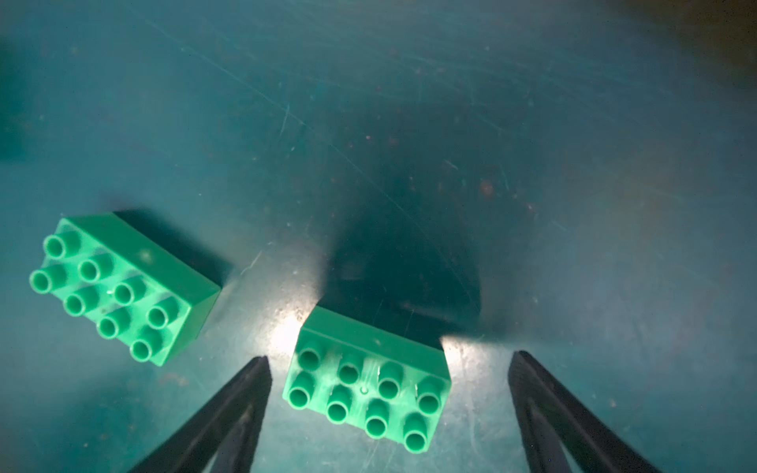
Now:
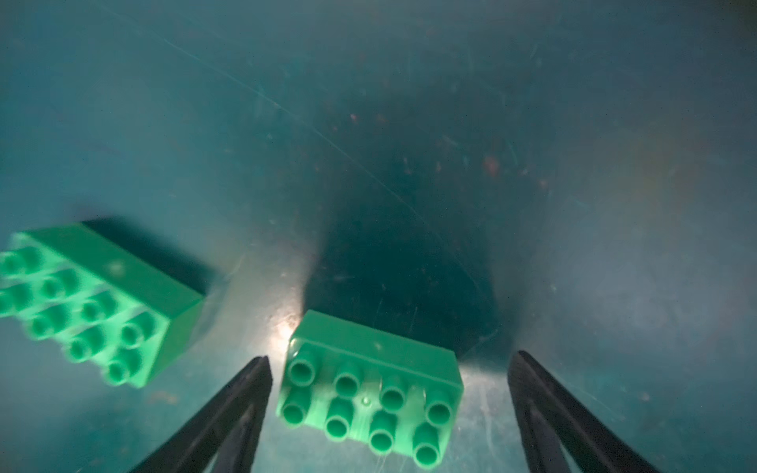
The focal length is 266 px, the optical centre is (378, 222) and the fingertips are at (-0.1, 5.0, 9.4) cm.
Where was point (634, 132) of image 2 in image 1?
[612, 170]
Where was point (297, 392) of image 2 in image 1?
[303, 377]
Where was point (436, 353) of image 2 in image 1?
[428, 352]
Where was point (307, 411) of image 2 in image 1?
[311, 396]
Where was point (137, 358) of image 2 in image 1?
[160, 338]
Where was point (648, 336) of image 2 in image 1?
[617, 348]
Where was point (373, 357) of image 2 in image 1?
[373, 350]
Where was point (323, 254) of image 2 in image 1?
[332, 257]
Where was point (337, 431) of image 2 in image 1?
[337, 414]
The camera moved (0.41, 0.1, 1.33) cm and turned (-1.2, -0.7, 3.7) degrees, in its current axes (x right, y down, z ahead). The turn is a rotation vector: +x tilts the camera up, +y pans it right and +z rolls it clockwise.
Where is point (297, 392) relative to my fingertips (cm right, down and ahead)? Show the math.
In image 1: (303, 377)
Lens distortion: small
With the camera's turn undone = (303, 377) rotated by (1.2, 0.7, -3.7) degrees = (317, 373)
Shift in x = 317 - 297 = 20 px
Pixels from centre = 317 - 378 = -61 px
Depth = (focal length * move right - pixels from centre * move ahead) / shift = (266 * 0.41 - (-61) * 1.33) / 20 = (109.06 - (-81.13)) / 20 = 190.19 / 20 = 9.5 cm
Right of the camera ≈ -2.9 cm
Down from the camera ≈ 5.7 cm
From the fingertips = (right, down, depth) - fingertips = (-2.9, 5.7, 9.5) - (-0.1, 5.0, 9.4) = (-2.8, 0.7, 0.1) cm
Would closing now pinch that exact spot? maybe
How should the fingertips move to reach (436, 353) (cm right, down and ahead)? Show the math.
In image 1: (428, 352)
Lens distortion: small, but non-square pixels can throw off triangulation
Depth ≈ 10.4 cm
Right of the camera ≈ 2.3 cm
Down from the camera ≈ 4.8 cm
From the fingertips = (right, down, depth) - fingertips = (2.3, 4.8, 10.4) - (-0.1, 5.0, 9.4) = (2.4, -0.2, 1.0) cm
Would closing now pinch that exact spot? maybe
